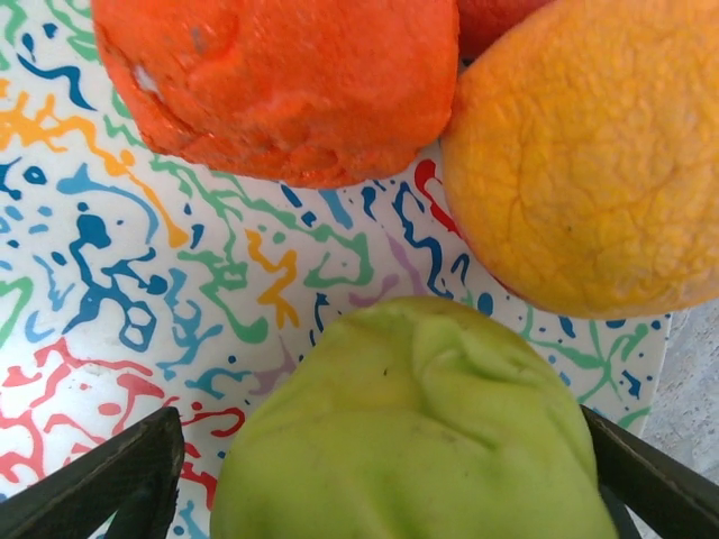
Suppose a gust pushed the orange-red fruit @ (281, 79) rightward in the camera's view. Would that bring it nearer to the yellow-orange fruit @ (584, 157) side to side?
yes
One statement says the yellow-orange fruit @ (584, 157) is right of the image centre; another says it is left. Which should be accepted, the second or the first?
the first
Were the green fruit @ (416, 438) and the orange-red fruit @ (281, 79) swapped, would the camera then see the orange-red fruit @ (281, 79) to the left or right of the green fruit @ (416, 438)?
right
